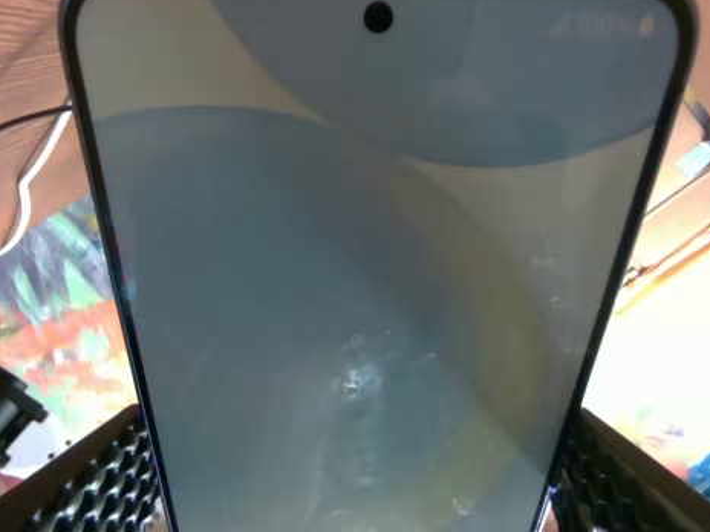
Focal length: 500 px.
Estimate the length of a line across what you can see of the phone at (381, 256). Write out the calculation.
Physical span ≈ 7.8 cm
Endpoints: (107, 256), (626, 256)
Apparent span = 626 − 107 = 519 px
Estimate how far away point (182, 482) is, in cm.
9.6
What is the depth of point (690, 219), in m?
0.904
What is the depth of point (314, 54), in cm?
6.3
